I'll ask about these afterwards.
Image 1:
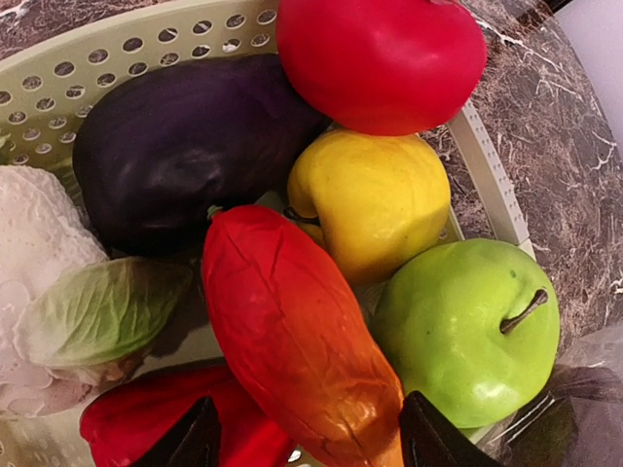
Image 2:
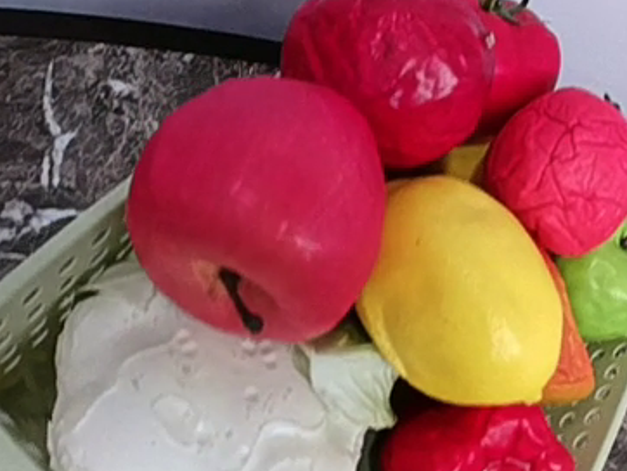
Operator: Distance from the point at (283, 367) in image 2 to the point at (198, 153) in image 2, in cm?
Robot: Roughly 7.8cm
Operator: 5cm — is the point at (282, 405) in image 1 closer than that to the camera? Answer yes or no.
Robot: No
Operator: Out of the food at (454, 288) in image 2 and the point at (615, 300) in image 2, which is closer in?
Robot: The food at (454, 288) in image 2
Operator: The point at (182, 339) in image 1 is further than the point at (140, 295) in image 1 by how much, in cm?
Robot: Roughly 5.1cm
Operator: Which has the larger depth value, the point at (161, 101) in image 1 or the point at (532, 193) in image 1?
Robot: The point at (532, 193) in image 1
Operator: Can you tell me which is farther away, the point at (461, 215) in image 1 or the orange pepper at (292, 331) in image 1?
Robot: The point at (461, 215) in image 1
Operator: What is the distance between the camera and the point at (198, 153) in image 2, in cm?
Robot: Roughly 14.3cm
